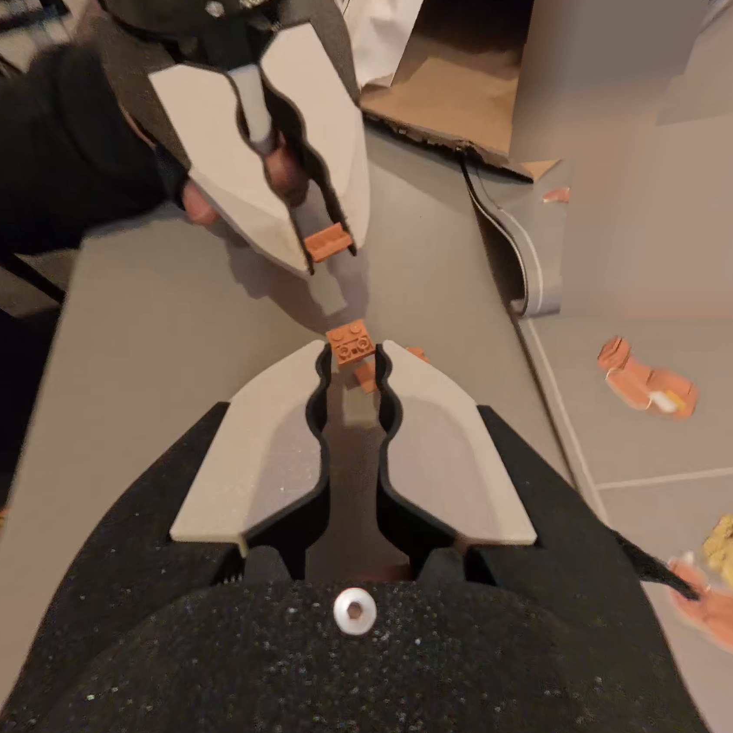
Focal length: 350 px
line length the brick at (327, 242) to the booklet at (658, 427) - 17 cm.
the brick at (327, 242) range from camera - 13 cm.
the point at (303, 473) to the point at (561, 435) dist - 14 cm.
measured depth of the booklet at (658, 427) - 17 cm.
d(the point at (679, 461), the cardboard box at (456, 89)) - 31 cm.
